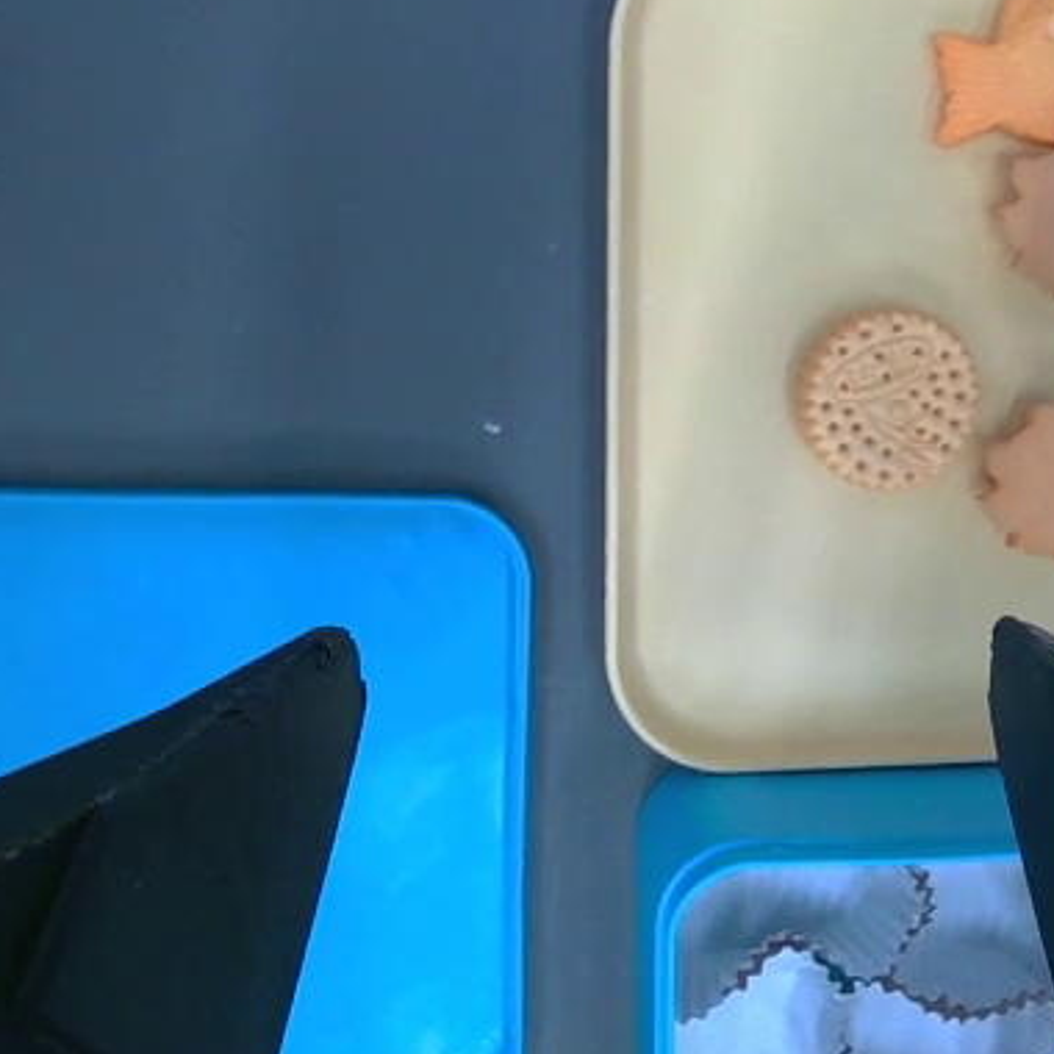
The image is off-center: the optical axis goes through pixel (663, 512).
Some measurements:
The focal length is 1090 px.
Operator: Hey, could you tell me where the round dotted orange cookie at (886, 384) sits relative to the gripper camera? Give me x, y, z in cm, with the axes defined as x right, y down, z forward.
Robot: (5.9, -3.4, 28.5)
